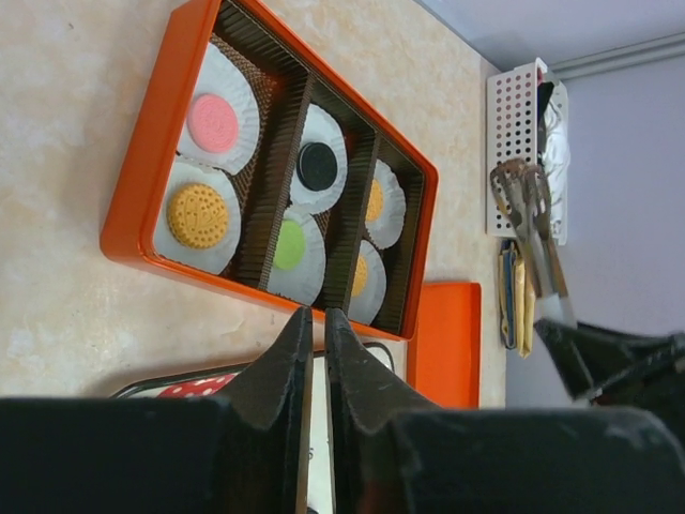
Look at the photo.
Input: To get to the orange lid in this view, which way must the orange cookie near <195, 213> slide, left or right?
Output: Right
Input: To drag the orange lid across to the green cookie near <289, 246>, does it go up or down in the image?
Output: Up
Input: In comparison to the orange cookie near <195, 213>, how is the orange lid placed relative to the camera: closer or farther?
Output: Farther
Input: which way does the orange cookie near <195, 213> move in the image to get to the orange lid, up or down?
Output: Down
